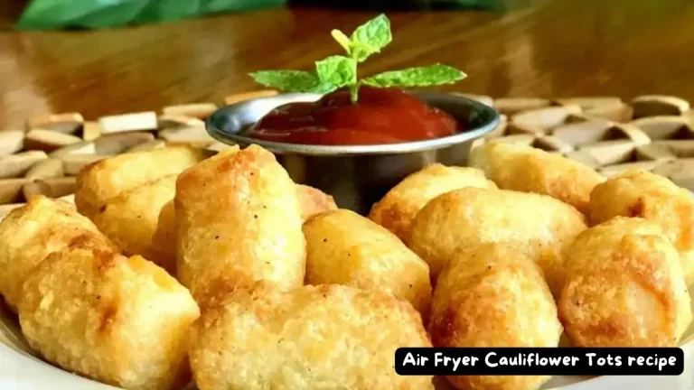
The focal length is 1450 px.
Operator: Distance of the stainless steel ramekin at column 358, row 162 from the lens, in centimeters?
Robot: about 32 centimeters
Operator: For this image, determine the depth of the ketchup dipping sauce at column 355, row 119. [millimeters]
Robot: about 325 millimeters
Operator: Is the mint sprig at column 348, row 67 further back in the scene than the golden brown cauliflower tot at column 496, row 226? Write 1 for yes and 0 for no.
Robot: 1
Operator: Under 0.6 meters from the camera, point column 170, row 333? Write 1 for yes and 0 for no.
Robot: 1
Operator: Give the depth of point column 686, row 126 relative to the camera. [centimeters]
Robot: about 38 centimeters
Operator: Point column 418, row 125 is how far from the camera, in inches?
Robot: about 13 inches
